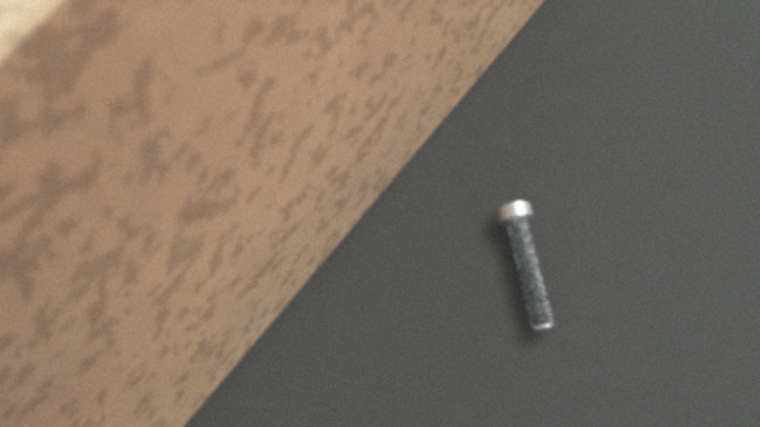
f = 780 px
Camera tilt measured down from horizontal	70 deg
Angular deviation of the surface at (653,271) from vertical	90 deg
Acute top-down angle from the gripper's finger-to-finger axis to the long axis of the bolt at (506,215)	80 deg
